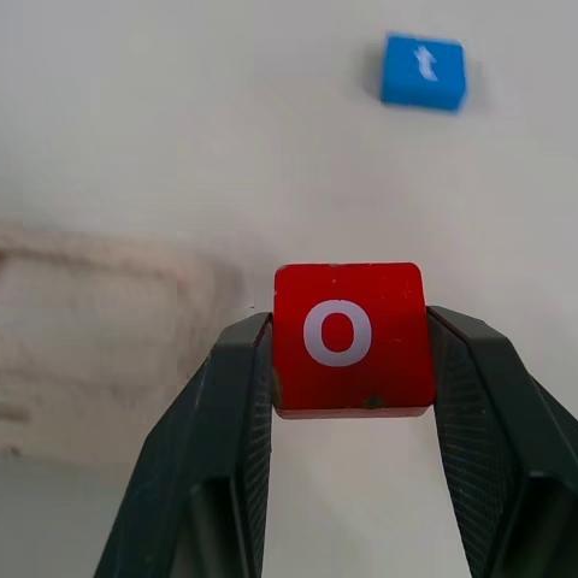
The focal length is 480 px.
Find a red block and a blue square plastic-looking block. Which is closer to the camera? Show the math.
Red block: at (351, 343), depth ≈ 9.7 cm
Blue square plastic-looking block: at (423, 75), depth ≈ 16.4 cm
Compare the depths: 9.7 < 16.4
Closer to the camera: red block
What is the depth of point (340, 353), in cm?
9.6
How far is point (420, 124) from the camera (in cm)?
16.5
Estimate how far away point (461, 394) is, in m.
0.077
